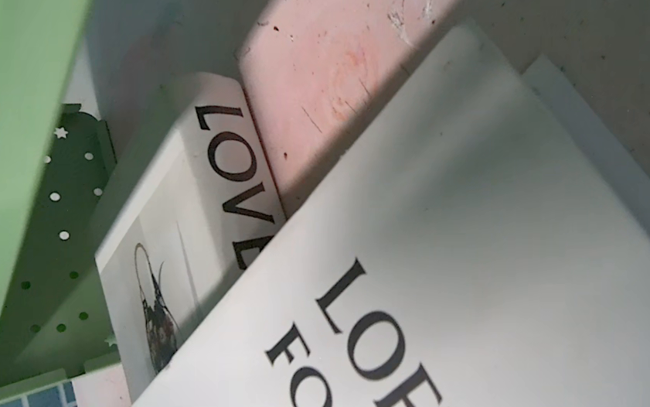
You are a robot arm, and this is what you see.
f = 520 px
In this photo, of the surface at x=247, y=90 and the surface at x=435, y=372, the more distant one is the surface at x=247, y=90.
In this photo, of the surface at x=365, y=11 and the surface at x=600, y=405, the more distant one is the surface at x=365, y=11.
In this photo, of the surface at x=640, y=159 and the surface at x=255, y=338, the more distant one is the surface at x=255, y=338.
In camera coordinates, the surface at x=259, y=388 has a depth of 17.5 cm.
